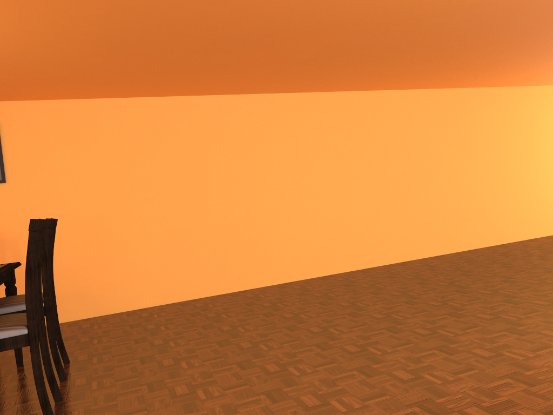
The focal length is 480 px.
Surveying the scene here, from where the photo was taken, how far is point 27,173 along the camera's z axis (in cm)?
362

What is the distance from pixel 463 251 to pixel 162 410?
3.98 m

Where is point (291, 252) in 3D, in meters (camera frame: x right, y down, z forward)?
(0.14, 0.41, 4.36)

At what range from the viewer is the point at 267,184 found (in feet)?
14.1

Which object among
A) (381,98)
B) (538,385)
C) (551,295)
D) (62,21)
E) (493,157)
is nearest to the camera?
(538,385)

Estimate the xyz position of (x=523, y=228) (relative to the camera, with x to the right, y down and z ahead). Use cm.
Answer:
(275, 23, 534)

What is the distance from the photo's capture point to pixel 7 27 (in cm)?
226

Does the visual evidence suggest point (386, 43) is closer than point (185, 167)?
Yes

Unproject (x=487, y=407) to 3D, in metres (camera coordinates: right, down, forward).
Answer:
(0.71, 0.67, 1.61)

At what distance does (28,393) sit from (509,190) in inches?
194

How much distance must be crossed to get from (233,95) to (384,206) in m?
1.82

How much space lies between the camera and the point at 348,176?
4.58 metres

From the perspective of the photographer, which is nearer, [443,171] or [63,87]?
[63,87]

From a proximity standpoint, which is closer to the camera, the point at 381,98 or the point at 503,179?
the point at 381,98

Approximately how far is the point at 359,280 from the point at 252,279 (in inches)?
36.8

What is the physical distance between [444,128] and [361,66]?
171 cm

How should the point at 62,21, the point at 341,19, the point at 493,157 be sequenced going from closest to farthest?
the point at 62,21, the point at 341,19, the point at 493,157

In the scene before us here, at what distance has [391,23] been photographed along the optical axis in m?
2.80

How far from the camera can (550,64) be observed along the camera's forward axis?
437cm

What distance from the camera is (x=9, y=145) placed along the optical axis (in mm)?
3585

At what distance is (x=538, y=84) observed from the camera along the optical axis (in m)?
5.37

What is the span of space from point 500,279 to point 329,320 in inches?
57.6

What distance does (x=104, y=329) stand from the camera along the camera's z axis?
332 cm
